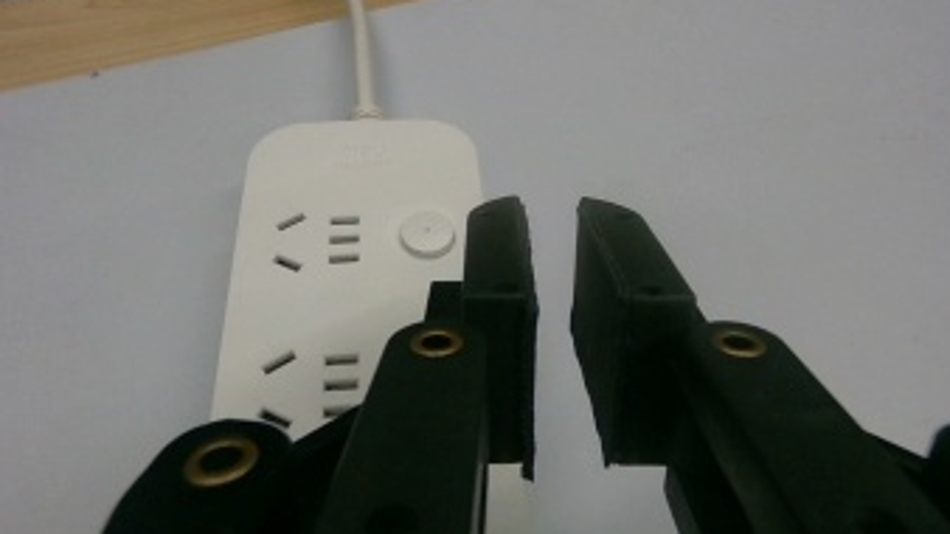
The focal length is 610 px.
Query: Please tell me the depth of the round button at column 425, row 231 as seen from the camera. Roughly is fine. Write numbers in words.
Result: sixteen centimetres
